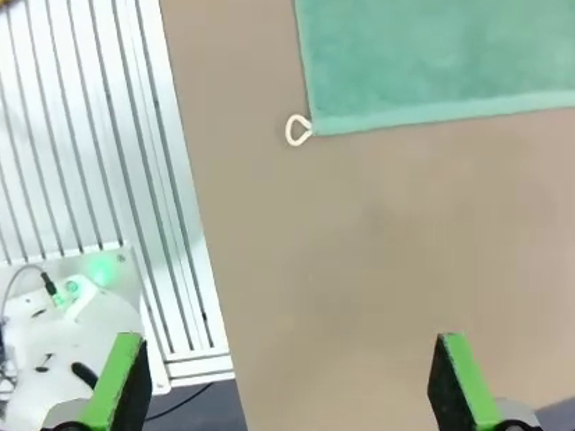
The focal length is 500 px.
Compute the norm of the vector from the spot at pixel (247, 295) to the spot at pixel (138, 117). (in centimetres) Round it.
=> 27 cm
Compute the norm of the vector from the spot at pixel (428, 356) to the spot at pixel (39, 389). (in centimetres) Round it.
=> 45 cm
Compute the norm of the vector from the spot at pixel (25, 271) to the spot at pixel (535, 35). (in centimetres) Round it.
=> 73 cm
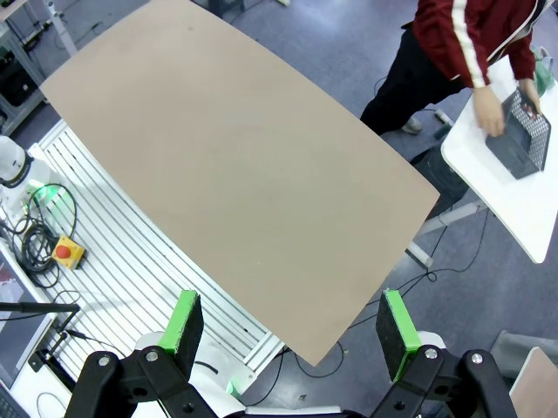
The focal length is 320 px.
Compute the norm of the vector from the spot at pixel (454, 303) to the spot at pixel (336, 230). (in centimetres) Round it.
=> 141 cm
Compute the norm of the vector from the spot at pixel (347, 340) to the spot at pixel (543, 289). (in centimetres) Round it.
=> 172 cm
Compute the norm of the vector from the spot at pixel (466, 313) to the spot at pixel (382, 64). (in centimetres) Round it.
=> 182 cm
